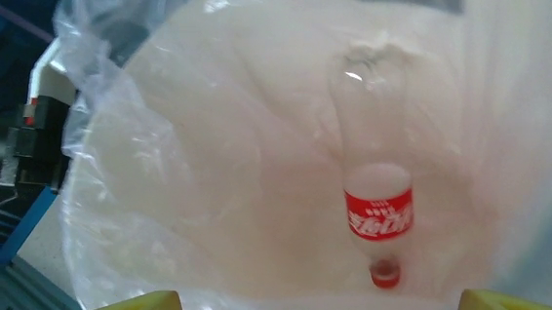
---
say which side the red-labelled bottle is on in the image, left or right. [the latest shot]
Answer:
right
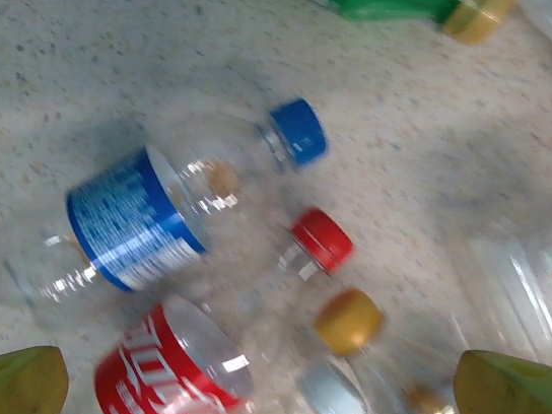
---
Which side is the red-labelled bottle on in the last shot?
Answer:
left
